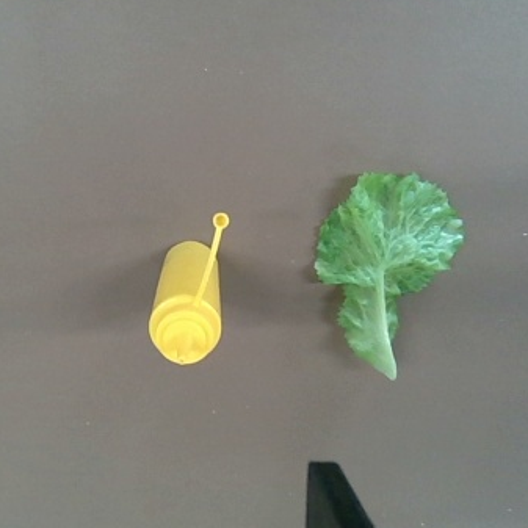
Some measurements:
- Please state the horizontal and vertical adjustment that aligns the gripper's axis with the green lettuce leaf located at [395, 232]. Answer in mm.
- 197 mm to the right, 39 mm up
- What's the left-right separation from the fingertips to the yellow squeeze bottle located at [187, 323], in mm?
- 21 mm to the right
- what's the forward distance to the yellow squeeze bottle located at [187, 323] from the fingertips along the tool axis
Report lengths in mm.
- 225 mm
